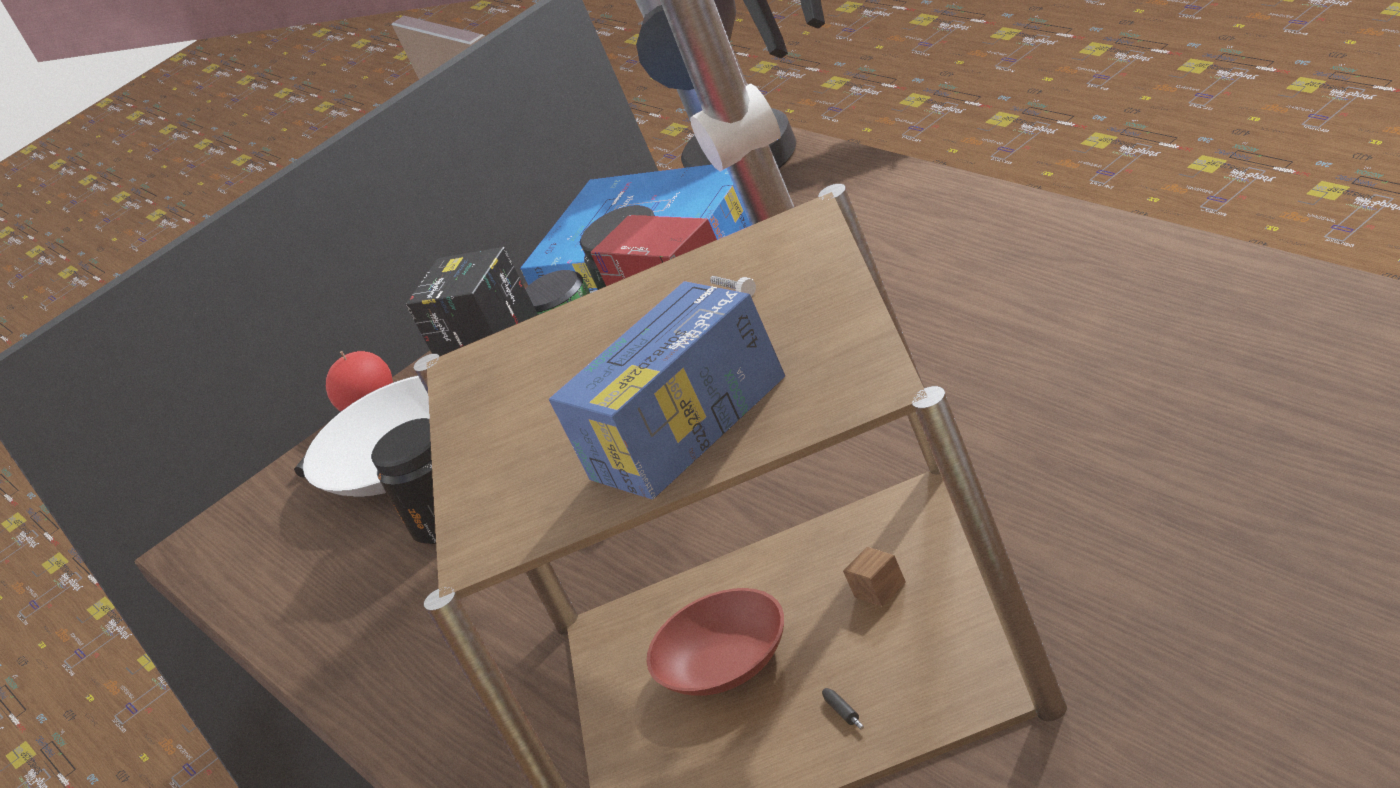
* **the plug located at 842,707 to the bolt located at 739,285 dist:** 0.31 m
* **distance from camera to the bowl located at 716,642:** 1.65 m
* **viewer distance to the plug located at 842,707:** 1.52 m
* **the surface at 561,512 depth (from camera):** 1.38 m
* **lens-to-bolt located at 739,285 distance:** 1.51 m
